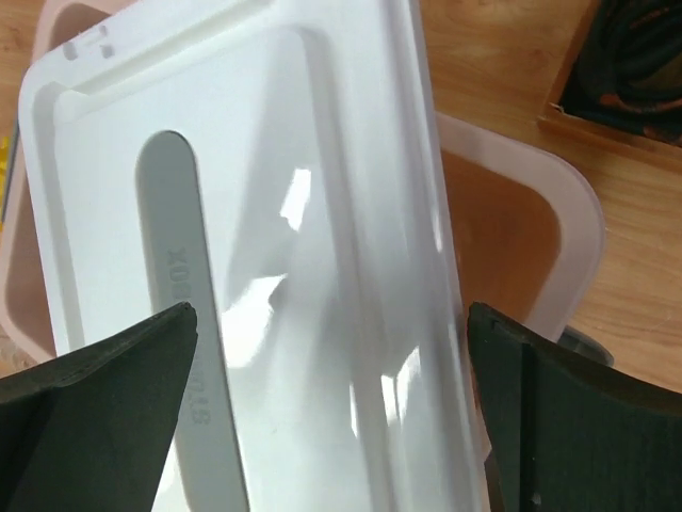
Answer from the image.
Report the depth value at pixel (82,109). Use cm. 21.7 cm
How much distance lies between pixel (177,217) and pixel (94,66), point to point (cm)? 8.1 cm
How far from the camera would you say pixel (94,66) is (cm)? 20.3 cm
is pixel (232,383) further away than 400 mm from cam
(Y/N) N
